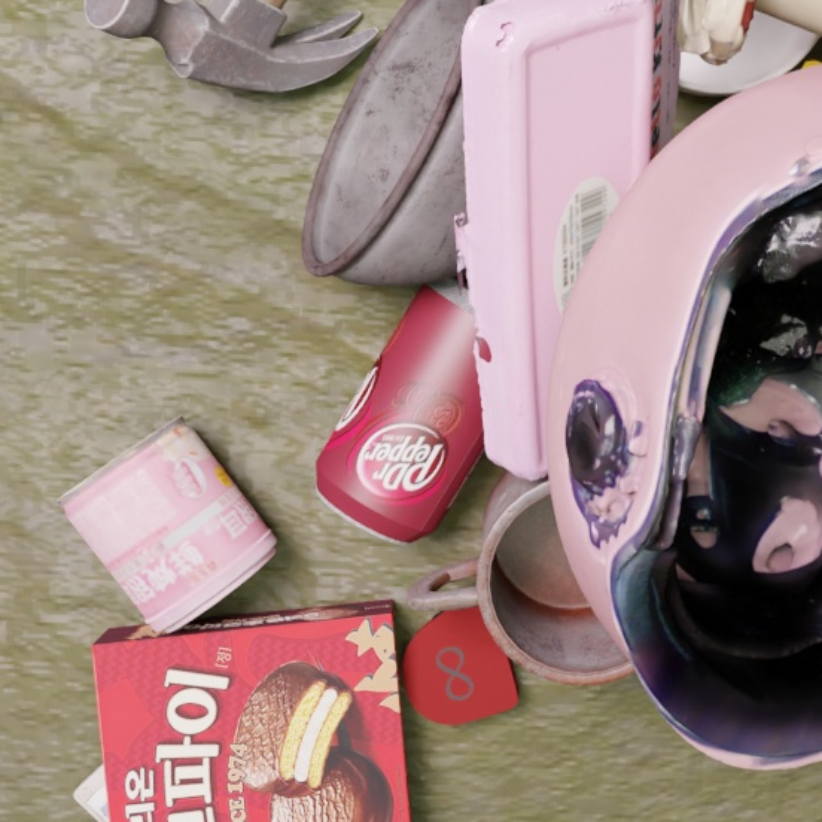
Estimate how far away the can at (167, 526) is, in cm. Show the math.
Edges: (118, 455), (224, 599)
Physical size ≈ 8.1 cm
Size in the image = √((224 - 118)² + (599 - 455)²) = 179 px
Focal length ≈ 1370 px
Distance = focal length · physical size / size in the image = 1370 · 8.1 / 179 = 62.0 cm
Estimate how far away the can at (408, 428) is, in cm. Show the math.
Edges: (462, 288), (329, 506)
Physical size ≈ 11.6 cm
Size in the image = √((462 - 329)² + (506 - 288)²) = 255 px
Distance = focal length · physical size / size in the image = 1370 · 11.6 / 255 = 62.3 cm
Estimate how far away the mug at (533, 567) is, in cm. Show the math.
Edges: (481, 545), (632, 671)
Physical size ≈ 8.9 cm
Size in the image = √((632 - 481)² + (671 - 545)²) = 197 px
Distance = focal length · physical size / size in the image = 1370 · 8.9 / 197 = 61.9 cm
